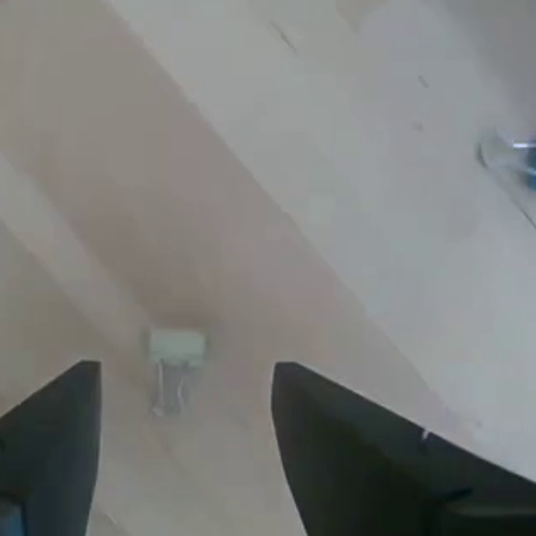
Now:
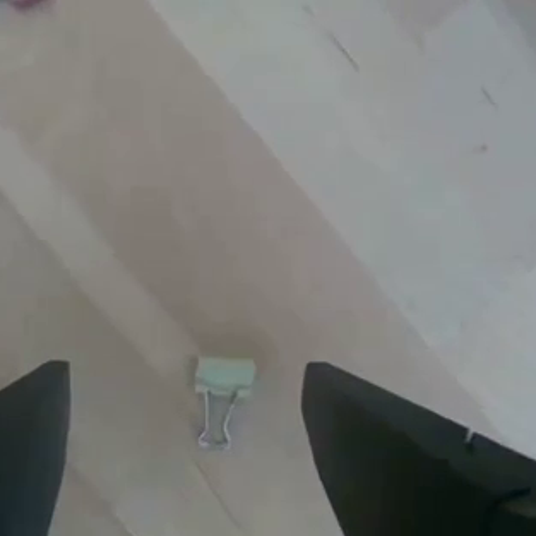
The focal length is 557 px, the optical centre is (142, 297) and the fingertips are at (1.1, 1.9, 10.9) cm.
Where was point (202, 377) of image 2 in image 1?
[156, 349]
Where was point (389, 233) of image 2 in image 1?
[331, 211]
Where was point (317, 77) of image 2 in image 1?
[262, 64]
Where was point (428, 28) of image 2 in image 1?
[365, 15]
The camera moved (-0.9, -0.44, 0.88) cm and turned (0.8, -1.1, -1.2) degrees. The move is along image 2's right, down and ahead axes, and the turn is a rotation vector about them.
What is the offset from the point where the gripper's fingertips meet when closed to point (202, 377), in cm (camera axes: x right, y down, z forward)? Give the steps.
In image 1: (156, 349)
Lens distortion: small
Corrected for the turn = (156, 349) rotated by (-0.8, 1.1, 1.2) degrees = (166, 357)
Parallax in x = 166 - 202 = -36 px
Pixels from centre = 166 - 142 = 24 px
Depth = (focal length × move right - pixels from centre × move ahead) / parallax = (557 × (-0.9) - 24 × 0.88) / (-36) = (-501.3 - 21.12) / (-36) = -522.42 / (-36) = 14.5 cm
Right of the camera = (x - centre x) × depth / focal length = (202 - 142) × 14.5 / 557 = 1.6 cm
Down from the camera = (y - centre y) × depth / focal length = (377 - 297) × 14.5 / 557 = 2.1 cm
Offset = (right, down, depth) - fingertips = (1.6, 2.1, 14.5) - (1.1, 1.9, 10.9) = (0.5, 0.2, 3.6) cm
Is that point where the fingertips would close? no
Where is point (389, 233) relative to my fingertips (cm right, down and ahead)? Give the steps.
In image 1: (331, 211)
Lens distortion: small
Corrected for the turn = (331, 211) rotated by (-0.8, 1.1, 1.2) degrees = (344, 222)
Parallax in x = 344 - 389 = -45 px
Pixels from centre = 344 - 142 = 202 px
Depth = (focal length × move right - pixels from centre × move ahead) / parallax = (557 × (-0.9) - 202 × 0.88) / (-45) = (-501.3 - 177.76) / (-45) = -679.06 / (-45) = 15.1 cm
Right of the camera = (x - centre x) × depth / focal length = (389 - 142) × 15.1 / 557 = 6.7 cm
Down from the camera = (y - centre y) × depth / focal length = (233 - 297) × 15.1 / 557 = -1.7 cm
Offset = (right, down, depth) - fingertips = (6.7, -1.7, 15.1) - (1.1, 1.9, 10.9) = (5.6, -3.6, 4.2) cm
Is that point where the fingertips would close? no
